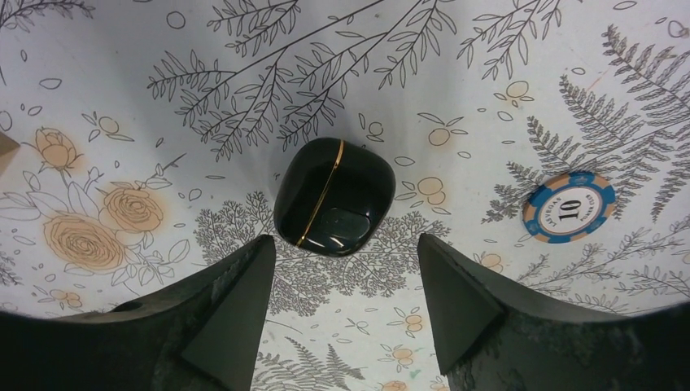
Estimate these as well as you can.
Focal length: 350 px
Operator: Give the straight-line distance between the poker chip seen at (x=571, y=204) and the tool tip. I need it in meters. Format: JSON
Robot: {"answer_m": 0.105}
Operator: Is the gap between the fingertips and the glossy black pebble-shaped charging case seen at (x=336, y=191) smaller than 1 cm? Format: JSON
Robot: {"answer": false}
